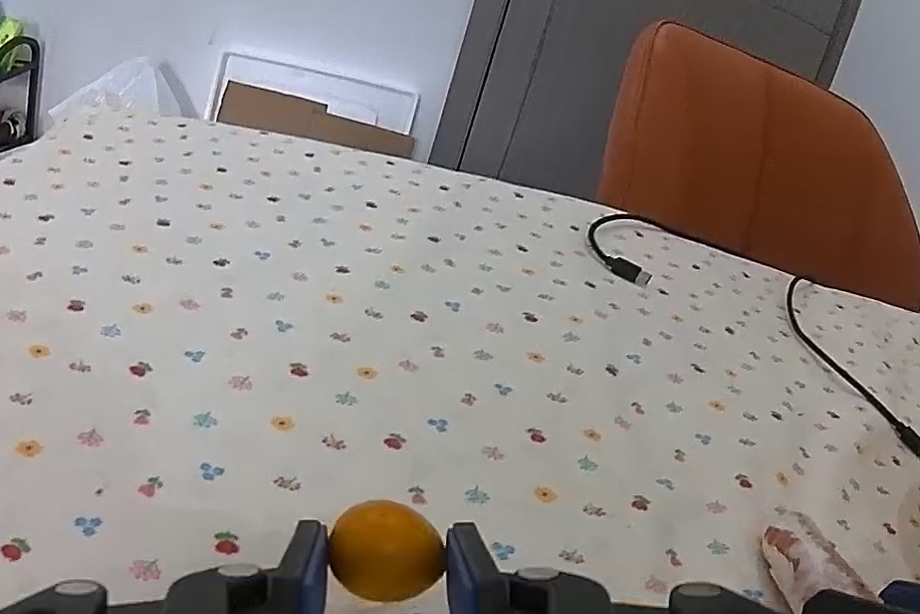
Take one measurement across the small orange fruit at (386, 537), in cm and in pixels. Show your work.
Physical size ≈ 2.1 cm
Edge pixels: (386, 499), (386, 603)
Apparent size = 603 − 499 = 104 px
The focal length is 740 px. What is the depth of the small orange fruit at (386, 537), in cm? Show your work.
Depth = focal length × physical size ÷ apparent size = 740 × 2.1 ÷ 104 = 14.9 cm
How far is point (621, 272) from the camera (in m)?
0.431
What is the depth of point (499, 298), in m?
0.357
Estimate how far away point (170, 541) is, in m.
0.189
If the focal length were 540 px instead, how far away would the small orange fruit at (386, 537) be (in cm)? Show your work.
Depth = focal length × physical size ÷ apparent size = 540 × 2.1 ÷ 104 = 10.9 cm
